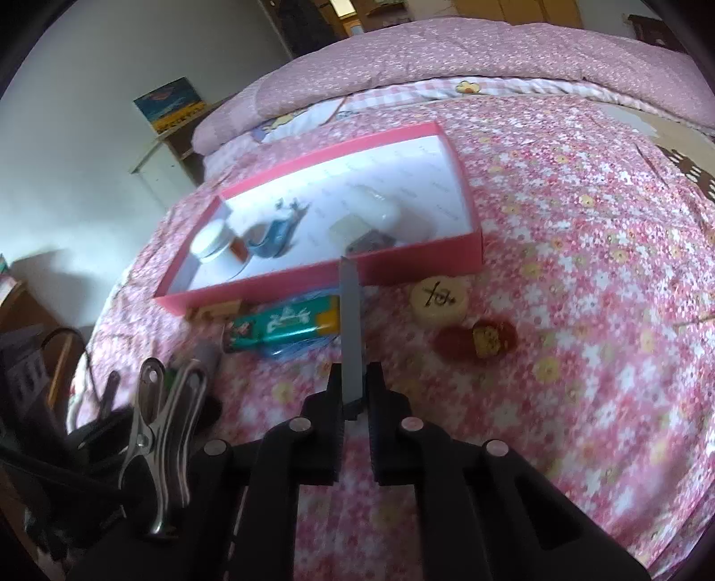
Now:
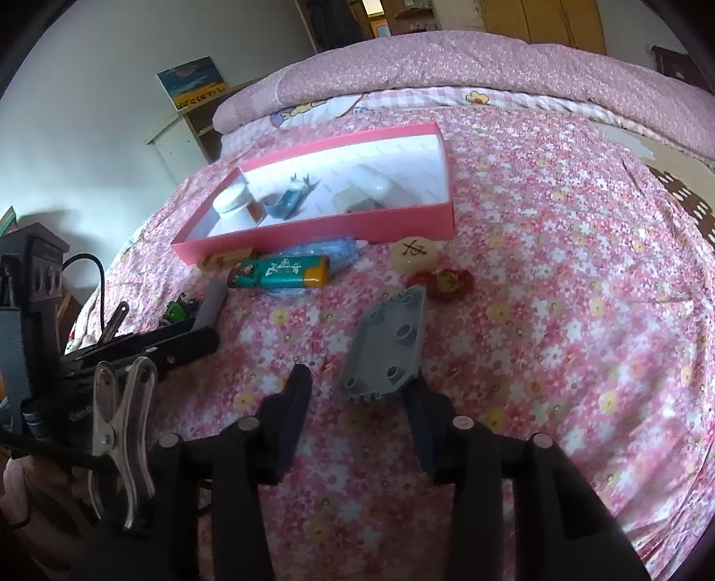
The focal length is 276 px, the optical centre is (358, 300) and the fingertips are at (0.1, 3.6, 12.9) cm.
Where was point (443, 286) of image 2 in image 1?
[481, 347]
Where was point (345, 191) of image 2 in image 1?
[342, 221]
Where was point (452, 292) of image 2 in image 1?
[493, 354]
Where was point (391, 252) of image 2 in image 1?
[409, 298]
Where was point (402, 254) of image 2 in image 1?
[425, 306]
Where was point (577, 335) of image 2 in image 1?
[630, 382]
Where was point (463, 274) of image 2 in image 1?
[503, 327]
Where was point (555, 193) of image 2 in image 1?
[583, 196]
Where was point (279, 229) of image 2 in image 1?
[268, 278]
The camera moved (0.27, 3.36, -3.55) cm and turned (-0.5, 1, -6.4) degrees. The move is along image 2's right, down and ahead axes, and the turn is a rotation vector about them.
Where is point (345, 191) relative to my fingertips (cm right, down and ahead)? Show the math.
Match in image 1: (342, 221)
Lens distortion: too large to triangulate
Depth ≈ 20.9 cm
Right of the camera ≈ -1.0 cm
Down from the camera ≈ -8.7 cm
Offset = (right, down, depth) - fingertips = (-1.0, -8.7, 20.9) - (0.1, 3.6, 12.9) = (-1.1, -12.3, 8.0) cm
Is that point where the fingertips would close? no
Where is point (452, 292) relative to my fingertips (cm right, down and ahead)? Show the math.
Match in image 1: (493, 354)
Lens distortion: too large to triangulate
Depth ≈ 14.7 cm
Right of the camera ≈ 5.2 cm
Down from the camera ≈ -0.4 cm
Offset = (right, down, depth) - fingertips = (5.2, -0.4, 14.7) - (0.1, 3.6, 12.9) = (5.1, -4.0, 1.8) cm
Is that point where the fingertips would close? no
